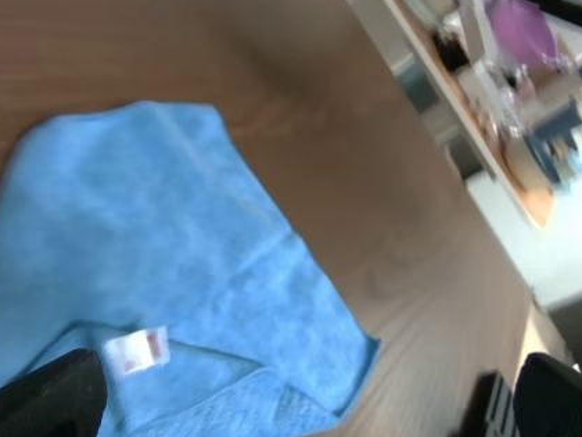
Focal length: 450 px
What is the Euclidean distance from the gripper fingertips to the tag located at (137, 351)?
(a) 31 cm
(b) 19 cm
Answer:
b
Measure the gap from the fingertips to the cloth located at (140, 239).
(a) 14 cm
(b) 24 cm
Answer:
b
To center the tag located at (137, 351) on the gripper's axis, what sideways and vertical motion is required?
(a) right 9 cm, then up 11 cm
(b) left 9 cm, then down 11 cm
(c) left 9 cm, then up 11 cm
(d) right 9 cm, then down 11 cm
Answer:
b
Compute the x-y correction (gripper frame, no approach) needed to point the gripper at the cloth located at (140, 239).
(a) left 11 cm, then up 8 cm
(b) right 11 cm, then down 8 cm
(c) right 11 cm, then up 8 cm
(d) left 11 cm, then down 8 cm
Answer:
d
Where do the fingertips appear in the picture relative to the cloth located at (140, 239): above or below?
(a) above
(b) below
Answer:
b
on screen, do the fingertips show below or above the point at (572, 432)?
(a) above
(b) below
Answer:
a
